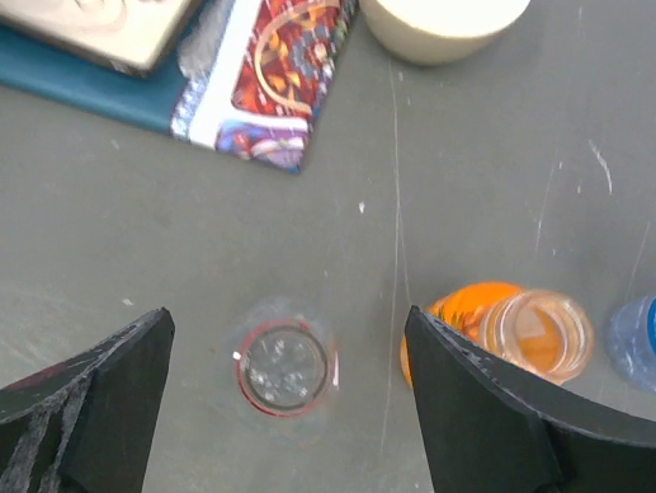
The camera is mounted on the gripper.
- The spot at pixel x=192, y=427 is how far from the camera?
- 11.0 inches
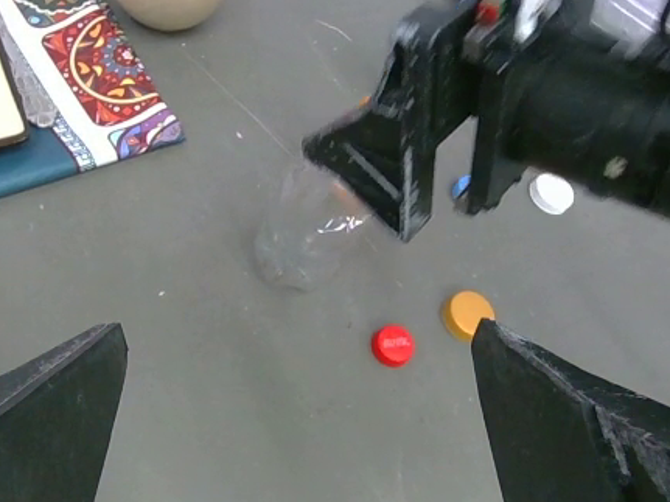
- The spot at pixel x=577, y=314 is how far from the camera?
- 20.9 inches
